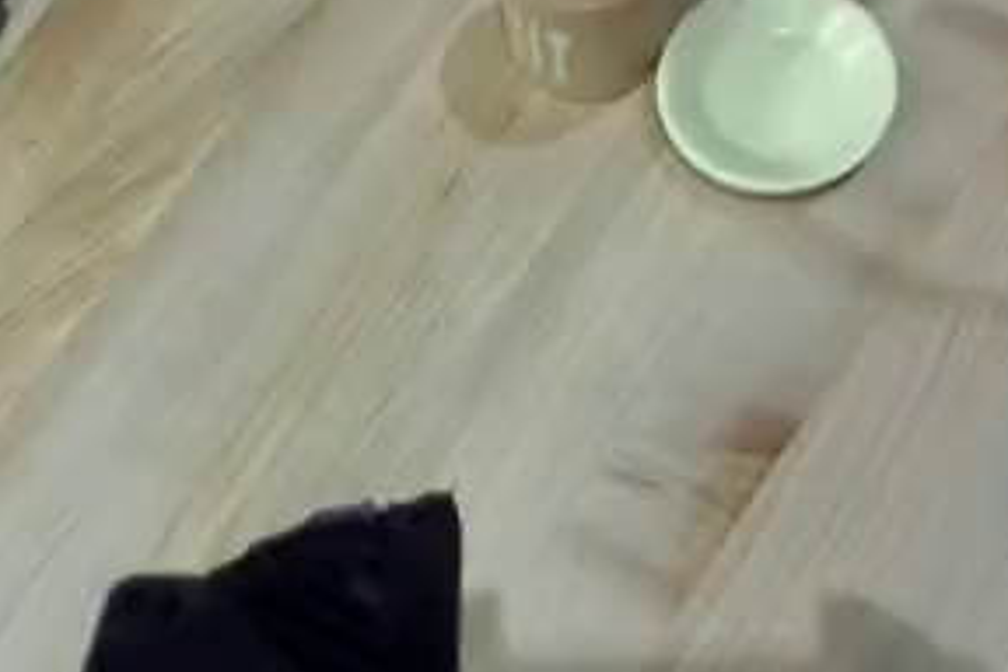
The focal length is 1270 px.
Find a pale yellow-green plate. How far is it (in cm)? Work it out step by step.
Position in the image: (778, 71)
Opposite edges: (695, 167), (858, 3)
Size in the image = sqrt((858 - 695)**2 + (167 - 3)**2) = 231 px
Real size ~ 7.9 cm
Depth = focal length * real size / size in the image = 1270 * 7.9 / 231 = 43.4 cm
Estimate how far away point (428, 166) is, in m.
0.45
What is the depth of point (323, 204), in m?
0.45
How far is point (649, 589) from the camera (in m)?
0.41
